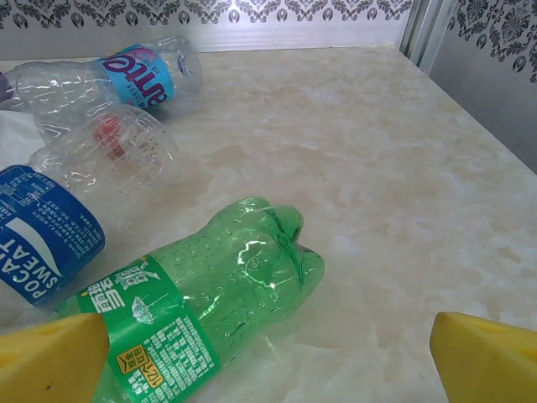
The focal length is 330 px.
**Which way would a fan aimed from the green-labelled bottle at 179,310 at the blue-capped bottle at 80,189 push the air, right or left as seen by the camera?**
left

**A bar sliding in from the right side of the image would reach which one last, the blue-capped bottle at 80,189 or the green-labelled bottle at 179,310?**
the blue-capped bottle

